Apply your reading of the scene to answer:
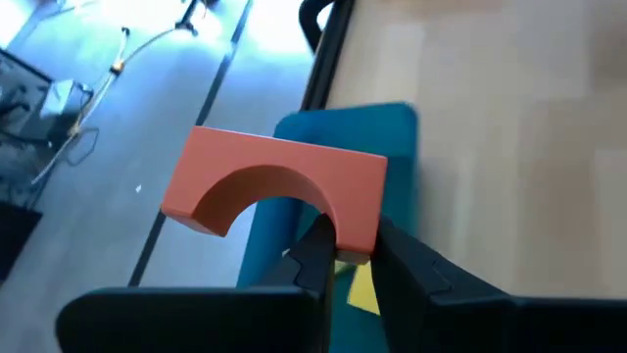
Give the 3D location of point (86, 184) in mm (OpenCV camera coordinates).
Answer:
(-1524, 32, 2084)

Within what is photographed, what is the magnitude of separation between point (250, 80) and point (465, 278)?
1.97 m

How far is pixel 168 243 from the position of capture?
157.2 cm

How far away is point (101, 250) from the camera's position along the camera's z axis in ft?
5.74

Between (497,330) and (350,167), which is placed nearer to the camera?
(497,330)

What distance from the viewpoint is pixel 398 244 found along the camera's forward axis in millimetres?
83

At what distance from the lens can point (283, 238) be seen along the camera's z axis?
0.912 feet

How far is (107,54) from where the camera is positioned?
283.7cm

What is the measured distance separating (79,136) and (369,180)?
9.732 feet

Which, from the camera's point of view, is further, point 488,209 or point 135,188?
point 135,188

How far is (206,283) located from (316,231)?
144.1 centimetres

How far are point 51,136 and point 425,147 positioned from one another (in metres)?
3.03

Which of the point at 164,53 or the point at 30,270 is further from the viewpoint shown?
the point at 164,53

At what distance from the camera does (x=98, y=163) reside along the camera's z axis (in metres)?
2.14

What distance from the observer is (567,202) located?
0.23 metres

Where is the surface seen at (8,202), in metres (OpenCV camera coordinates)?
(-1.965, 0.144, 2.004)

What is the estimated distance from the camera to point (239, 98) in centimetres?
184.8

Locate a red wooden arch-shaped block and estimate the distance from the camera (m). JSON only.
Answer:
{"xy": [279, 189], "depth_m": 0.105}
